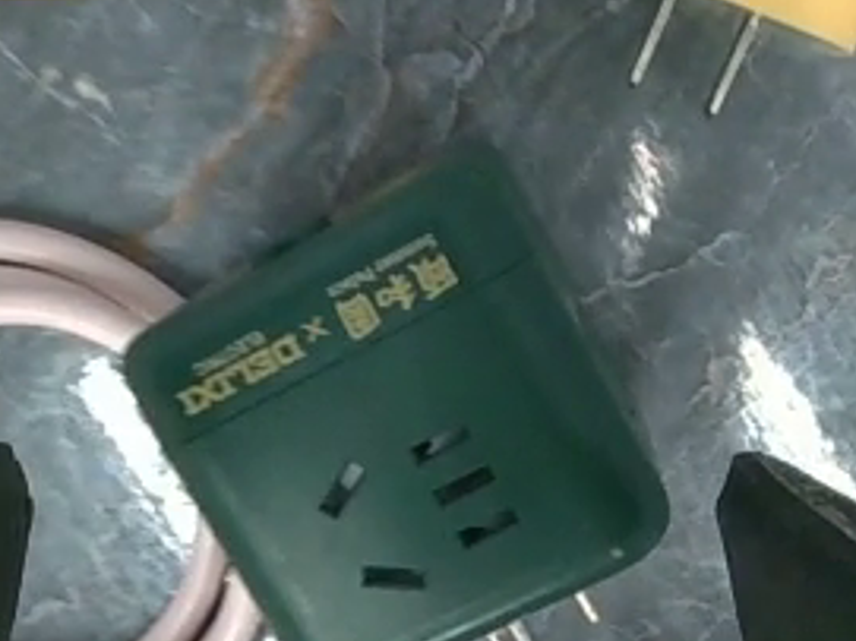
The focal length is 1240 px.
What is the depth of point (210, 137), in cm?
21.1
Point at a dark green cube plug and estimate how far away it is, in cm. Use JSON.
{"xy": [390, 418], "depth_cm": 15.8}
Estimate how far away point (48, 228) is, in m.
0.21
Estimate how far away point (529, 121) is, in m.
0.20
